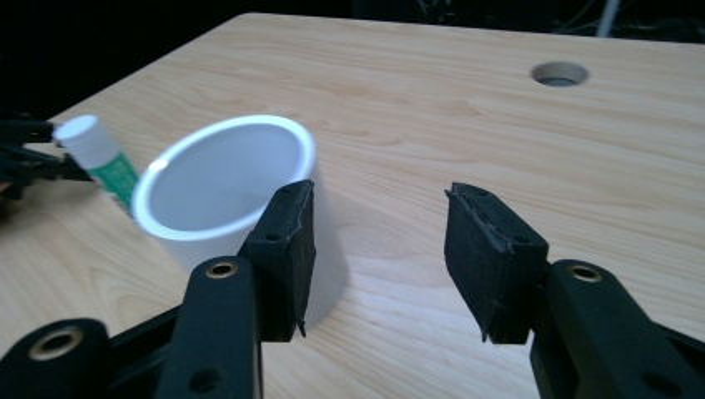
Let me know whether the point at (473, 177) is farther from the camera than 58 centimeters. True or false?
False
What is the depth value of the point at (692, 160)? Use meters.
0.242 meters
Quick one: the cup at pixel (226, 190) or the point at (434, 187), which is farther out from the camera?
The point at (434, 187)
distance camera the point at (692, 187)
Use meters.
0.227 meters
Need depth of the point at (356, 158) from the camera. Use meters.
0.306 meters
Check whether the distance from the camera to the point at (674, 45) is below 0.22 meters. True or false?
False
